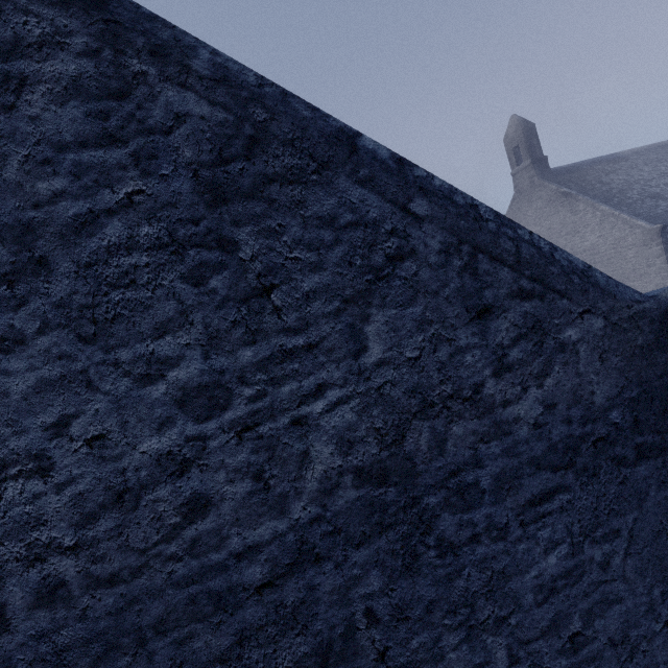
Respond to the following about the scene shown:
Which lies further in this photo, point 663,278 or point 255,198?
point 663,278

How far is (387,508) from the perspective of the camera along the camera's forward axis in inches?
65.0

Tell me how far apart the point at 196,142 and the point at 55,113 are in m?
0.57

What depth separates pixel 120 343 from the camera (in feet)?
4.73

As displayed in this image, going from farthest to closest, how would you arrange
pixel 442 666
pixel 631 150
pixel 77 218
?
pixel 631 150 → pixel 442 666 → pixel 77 218

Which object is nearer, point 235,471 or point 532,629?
point 235,471

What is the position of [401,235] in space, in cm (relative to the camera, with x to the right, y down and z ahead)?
(34, -49, 166)

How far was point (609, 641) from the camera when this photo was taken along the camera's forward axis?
1.86 m

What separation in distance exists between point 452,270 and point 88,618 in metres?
2.28

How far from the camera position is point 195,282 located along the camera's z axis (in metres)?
1.50

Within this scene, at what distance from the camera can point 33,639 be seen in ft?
4.56

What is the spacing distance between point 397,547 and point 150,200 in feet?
6.56

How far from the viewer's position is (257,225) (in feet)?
5.07

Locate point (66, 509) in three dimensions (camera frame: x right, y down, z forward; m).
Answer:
(-1.13, 0.74, 1.41)

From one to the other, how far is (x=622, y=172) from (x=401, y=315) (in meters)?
29.7

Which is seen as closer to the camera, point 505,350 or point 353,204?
point 353,204

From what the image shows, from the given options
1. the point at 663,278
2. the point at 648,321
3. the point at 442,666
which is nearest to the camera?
the point at 442,666

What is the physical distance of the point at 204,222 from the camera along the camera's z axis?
1.50 metres

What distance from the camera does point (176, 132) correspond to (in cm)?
149

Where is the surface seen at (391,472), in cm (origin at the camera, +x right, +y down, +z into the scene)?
(29, 68, 165)

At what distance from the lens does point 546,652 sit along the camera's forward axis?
1804 millimetres

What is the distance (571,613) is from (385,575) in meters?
1.11

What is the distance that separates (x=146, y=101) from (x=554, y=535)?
2953mm
